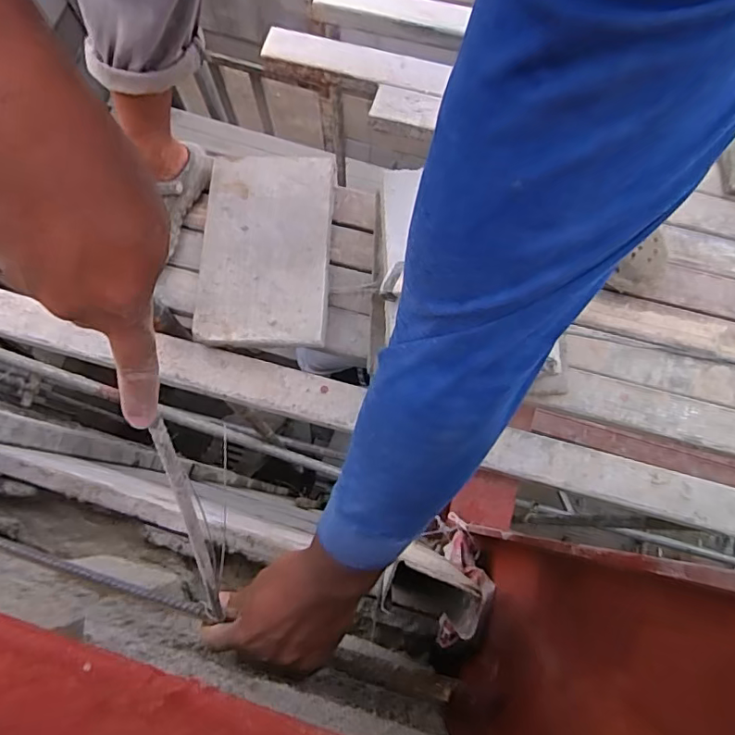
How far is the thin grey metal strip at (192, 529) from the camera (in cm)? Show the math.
Edges: (157, 418), (221, 620)
Physical span ≈ 16.2 cm
Apparent span = √((221 − 157)² + (620 − 418)²) = 212 px
Focal length ≈ 520 px
Depth = focal length × physical span / apparent span = 520 × 16.2 / 212 = 39.7 cm
